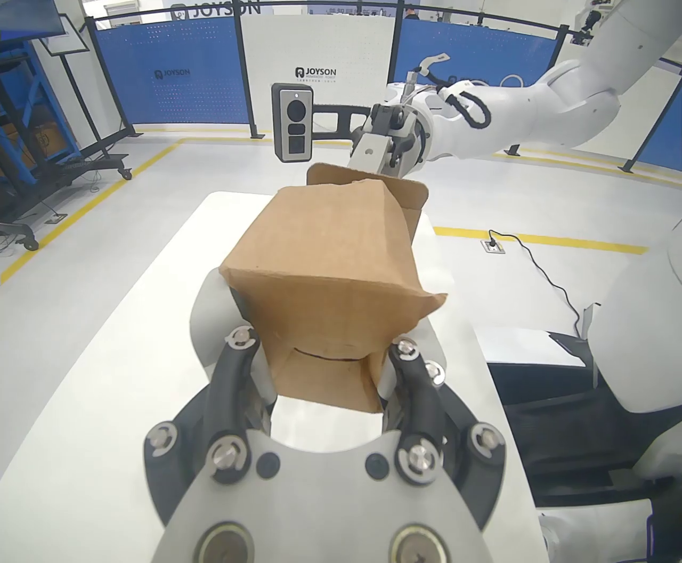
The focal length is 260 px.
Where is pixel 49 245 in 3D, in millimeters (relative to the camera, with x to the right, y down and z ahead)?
(-1721, -257, 1466)

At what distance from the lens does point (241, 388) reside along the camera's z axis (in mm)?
76

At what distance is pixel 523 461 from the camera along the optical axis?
1.838 ft

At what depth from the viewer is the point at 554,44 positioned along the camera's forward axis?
6.675 ft

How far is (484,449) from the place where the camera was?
6.6 centimetres

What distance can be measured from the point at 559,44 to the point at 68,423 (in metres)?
3.855

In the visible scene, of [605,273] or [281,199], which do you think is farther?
[605,273]

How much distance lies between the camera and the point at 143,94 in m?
2.619

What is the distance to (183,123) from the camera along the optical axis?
2.858m

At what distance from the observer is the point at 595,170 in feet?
8.354

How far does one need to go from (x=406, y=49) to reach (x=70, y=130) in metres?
3.167

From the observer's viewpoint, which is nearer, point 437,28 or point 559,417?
point 559,417

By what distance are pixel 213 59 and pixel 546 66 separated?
3.209m

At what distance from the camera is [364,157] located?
0.570 ft

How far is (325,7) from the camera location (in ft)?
7.548

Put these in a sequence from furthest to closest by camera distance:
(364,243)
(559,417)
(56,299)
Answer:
(56,299) → (559,417) → (364,243)

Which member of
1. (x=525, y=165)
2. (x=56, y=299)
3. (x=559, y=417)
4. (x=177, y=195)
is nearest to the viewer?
(x=559, y=417)

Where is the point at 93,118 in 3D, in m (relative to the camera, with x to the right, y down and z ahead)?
(-2.391, -1.729, 2.405)

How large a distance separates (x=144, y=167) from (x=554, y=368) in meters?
3.114

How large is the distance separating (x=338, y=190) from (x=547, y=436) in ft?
2.609

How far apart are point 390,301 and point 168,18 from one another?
12.180 ft

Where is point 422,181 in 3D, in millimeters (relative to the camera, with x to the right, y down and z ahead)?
(850, -928, 2213)
